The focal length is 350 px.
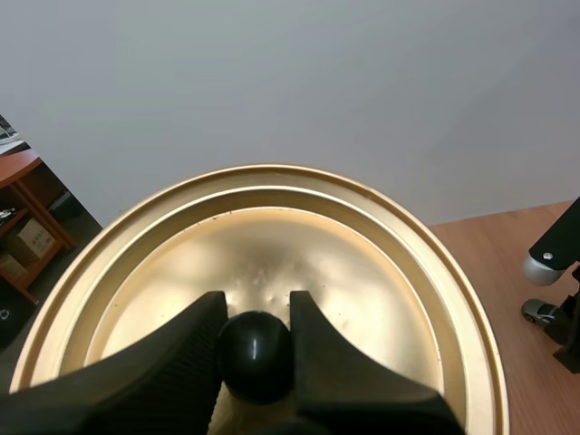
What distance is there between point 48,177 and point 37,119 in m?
2.850

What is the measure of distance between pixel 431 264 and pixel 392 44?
34.9 cm

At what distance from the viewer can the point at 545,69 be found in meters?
0.413

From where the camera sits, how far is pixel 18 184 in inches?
81.62

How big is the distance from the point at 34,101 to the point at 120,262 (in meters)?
0.444

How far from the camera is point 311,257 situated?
15.3 centimetres

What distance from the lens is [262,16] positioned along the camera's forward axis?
38.8 centimetres

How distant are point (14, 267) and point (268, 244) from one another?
8.203ft

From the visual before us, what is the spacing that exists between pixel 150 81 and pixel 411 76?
0.323 meters

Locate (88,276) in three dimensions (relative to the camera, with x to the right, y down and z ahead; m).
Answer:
(-0.084, 0.024, 0.141)

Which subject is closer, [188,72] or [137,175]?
[188,72]

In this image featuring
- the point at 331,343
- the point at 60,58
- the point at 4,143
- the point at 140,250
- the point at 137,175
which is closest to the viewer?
the point at 331,343

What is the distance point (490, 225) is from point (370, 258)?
1.530 feet

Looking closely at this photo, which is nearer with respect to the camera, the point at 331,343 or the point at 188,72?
the point at 331,343

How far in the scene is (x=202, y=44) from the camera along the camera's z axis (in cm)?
40.9

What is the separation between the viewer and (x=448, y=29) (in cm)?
39.1

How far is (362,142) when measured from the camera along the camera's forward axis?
486 mm

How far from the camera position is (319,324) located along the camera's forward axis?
92 millimetres

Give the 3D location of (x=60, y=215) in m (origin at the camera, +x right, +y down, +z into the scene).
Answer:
(-1.912, -0.012, 2.827)

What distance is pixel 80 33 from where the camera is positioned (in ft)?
1.314

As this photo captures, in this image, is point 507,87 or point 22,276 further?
point 22,276

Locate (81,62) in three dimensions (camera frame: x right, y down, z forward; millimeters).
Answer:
(-261, -188, 422)

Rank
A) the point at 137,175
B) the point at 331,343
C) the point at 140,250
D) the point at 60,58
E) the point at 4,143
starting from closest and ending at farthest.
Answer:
the point at 331,343, the point at 140,250, the point at 60,58, the point at 137,175, the point at 4,143
